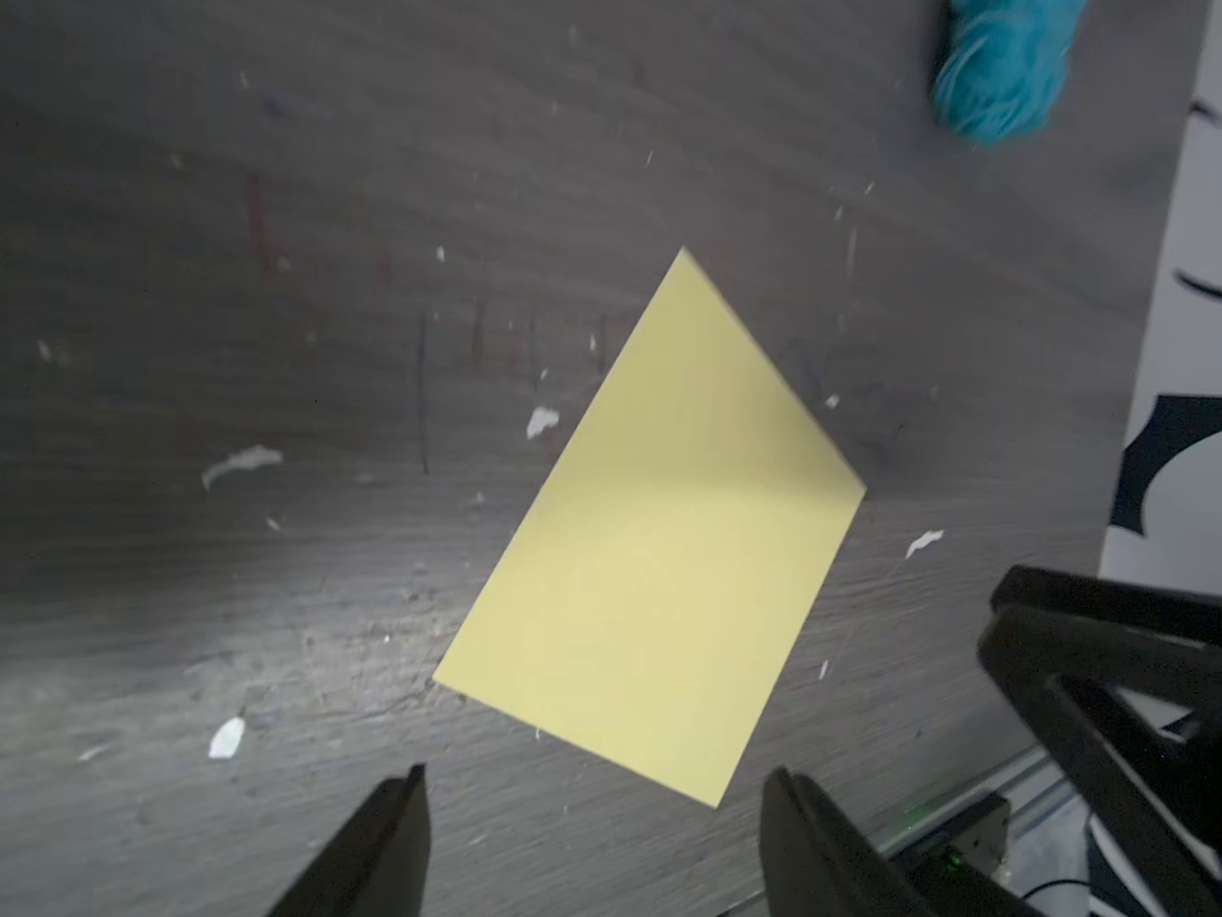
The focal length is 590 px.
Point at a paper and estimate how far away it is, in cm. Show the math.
Pixel: (648, 596)
Edges: (573, 743), (782, 380)
Apparent size = √((782 - 573)² + (743 - 380)²) = 419 px
Physical size ≈ 14.7 cm
Depth = focal length × physical size / apparent size = 590 × 14.7 / 419 = 20.7 cm
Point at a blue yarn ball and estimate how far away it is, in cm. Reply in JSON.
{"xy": [1015, 12], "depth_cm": 22.7}
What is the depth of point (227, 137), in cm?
12.2
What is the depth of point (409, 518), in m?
0.15
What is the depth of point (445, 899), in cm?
17.8
